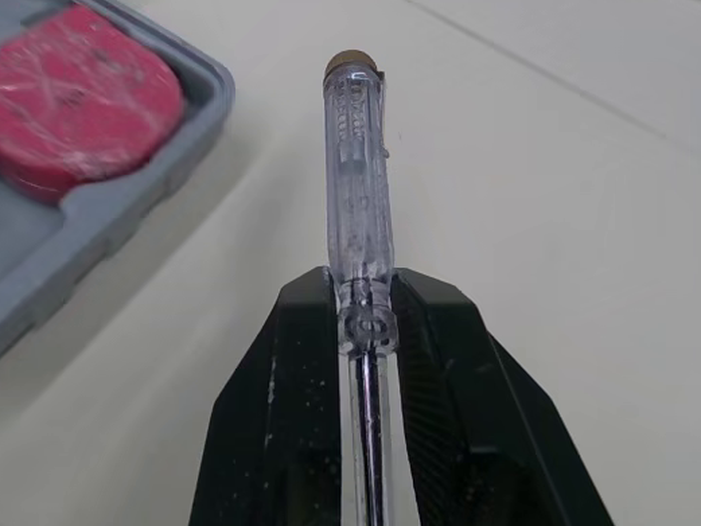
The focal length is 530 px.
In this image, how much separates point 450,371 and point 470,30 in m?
0.23

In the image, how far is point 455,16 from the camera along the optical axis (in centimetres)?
25.5

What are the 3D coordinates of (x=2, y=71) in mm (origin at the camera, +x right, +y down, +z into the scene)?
(-98, -54, 139)

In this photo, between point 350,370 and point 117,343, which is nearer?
point 350,370

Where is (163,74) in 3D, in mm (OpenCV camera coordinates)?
(-57, -57, 154)

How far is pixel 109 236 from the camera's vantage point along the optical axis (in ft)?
0.44

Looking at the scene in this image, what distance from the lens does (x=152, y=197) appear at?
0.15m

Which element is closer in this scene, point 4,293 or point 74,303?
point 4,293

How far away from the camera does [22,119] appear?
0.13m

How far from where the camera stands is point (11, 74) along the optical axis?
0.457 feet

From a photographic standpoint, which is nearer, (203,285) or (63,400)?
(63,400)

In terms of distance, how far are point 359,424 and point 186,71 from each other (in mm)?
125

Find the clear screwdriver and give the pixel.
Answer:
(354, 187)

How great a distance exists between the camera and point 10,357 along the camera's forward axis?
5.02 inches

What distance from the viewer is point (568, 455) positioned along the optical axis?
0.06 meters

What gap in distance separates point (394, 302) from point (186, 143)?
0.09 m

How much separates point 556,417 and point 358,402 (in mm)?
35

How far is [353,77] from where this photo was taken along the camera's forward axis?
11.5cm
